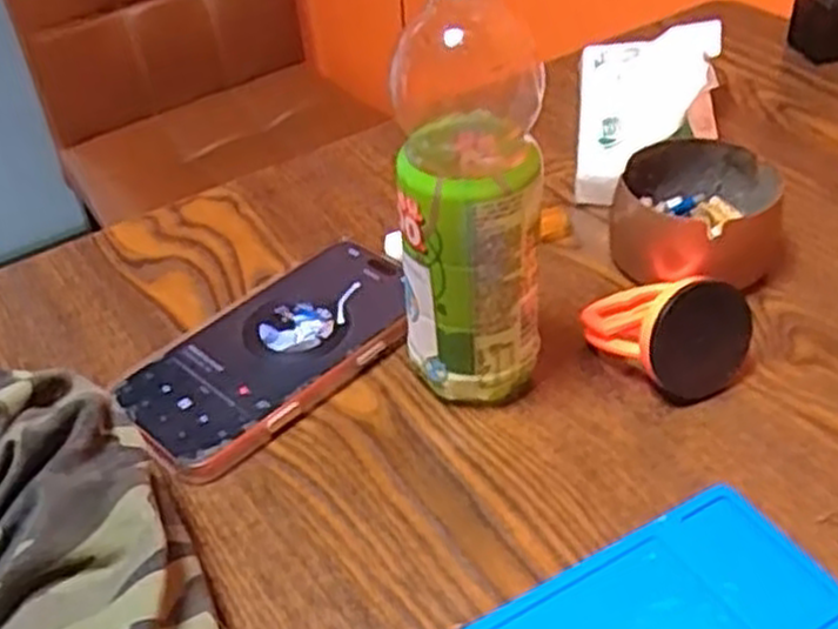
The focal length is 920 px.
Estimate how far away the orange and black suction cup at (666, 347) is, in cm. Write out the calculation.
Endpoints: (583, 335), (753, 335)
Actual size ≈ 8.0 cm
Size in pixels = 753 - 583 = 170 px
Distance = focal length * actual size / size in pixels = 920 * 8.0 / 170 = 43.3 cm
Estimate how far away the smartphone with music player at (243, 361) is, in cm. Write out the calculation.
Endpoints: (149, 442), (400, 271)
Actual size ≈ 15.3 cm
Size in pixels = sqrt((400 - 149)^2 + (442 - 271)^2) = 304 px
Distance = focal length * actual size / size in pixels = 920 * 15.3 / 304 = 46.3 cm
